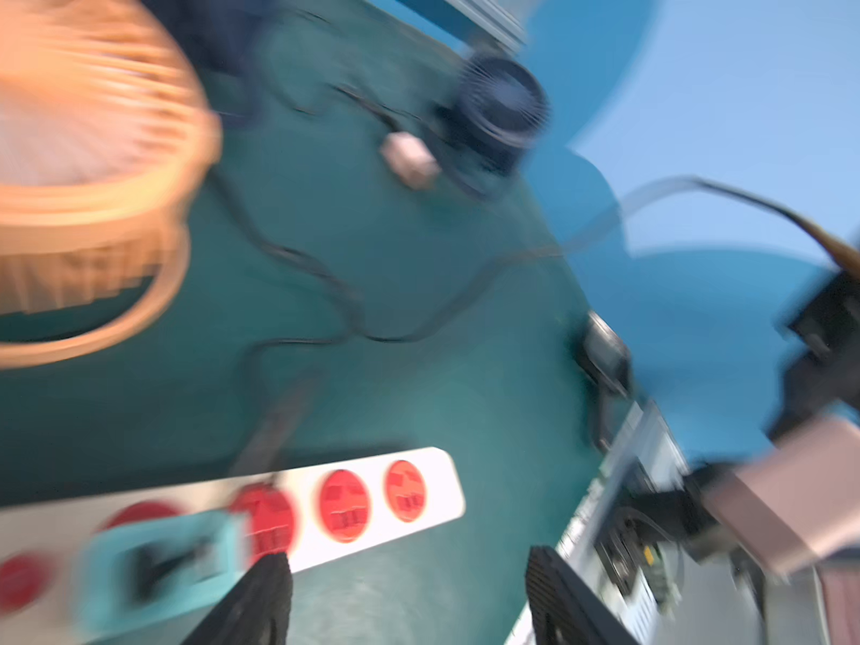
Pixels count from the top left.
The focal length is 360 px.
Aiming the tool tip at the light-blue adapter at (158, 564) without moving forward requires 9.4 cm to the left and 4.2 cm down.
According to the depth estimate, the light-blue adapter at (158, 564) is 13.5 cm from the camera.
